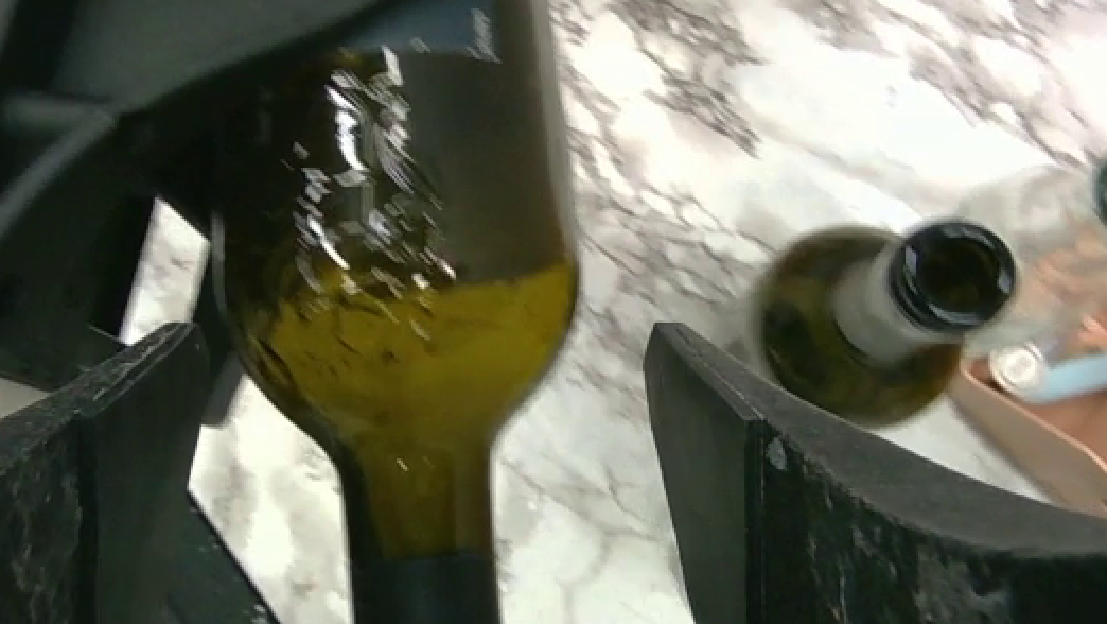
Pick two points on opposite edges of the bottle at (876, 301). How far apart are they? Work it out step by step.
Physical size ≈ 6.4 cm
Endpoints: (795, 243), (959, 362)
Apparent size = sqrt((959 - 795)^2 + (362 - 243)^2) = 203 px
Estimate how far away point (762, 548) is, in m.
0.093
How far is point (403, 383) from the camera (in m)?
0.162
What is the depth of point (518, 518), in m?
0.504
